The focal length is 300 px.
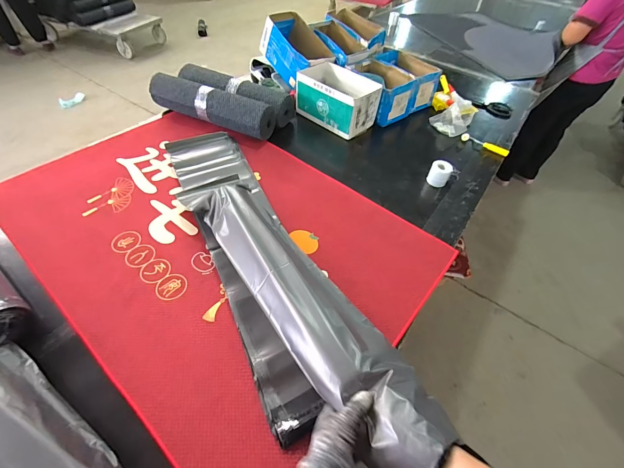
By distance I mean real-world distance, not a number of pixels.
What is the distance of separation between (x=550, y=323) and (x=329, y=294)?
176.9 cm

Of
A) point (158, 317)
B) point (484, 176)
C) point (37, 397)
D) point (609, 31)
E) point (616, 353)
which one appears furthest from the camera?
point (616, 353)

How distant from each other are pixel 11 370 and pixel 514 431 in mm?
1668

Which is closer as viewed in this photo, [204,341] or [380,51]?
[204,341]

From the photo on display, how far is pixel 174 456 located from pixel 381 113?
3.810 ft

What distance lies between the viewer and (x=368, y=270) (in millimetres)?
792

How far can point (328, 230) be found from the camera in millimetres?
860

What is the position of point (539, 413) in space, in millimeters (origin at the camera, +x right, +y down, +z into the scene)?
(981, 769, 1307)

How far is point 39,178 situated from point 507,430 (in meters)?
1.930

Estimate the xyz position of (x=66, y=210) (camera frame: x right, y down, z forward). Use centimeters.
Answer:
(-67.5, -6.6, 83.8)

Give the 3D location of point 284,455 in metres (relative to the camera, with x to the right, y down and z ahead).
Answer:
(-0.049, 0.390, 0.536)

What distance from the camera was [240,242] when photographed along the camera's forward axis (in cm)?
68.0

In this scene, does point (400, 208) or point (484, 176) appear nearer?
point (400, 208)

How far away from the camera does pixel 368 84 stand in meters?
1.089

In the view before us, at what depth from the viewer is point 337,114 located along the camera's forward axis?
3.581 feet

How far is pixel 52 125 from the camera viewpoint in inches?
84.30

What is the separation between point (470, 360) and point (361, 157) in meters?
1.124

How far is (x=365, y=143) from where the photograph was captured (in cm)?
121.9

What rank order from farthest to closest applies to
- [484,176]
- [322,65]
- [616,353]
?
1. [616,353]
2. [322,65]
3. [484,176]

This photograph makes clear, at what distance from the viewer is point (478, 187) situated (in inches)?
39.67

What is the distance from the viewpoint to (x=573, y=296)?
1.706m

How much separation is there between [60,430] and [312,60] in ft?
4.118

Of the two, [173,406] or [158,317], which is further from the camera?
[158,317]
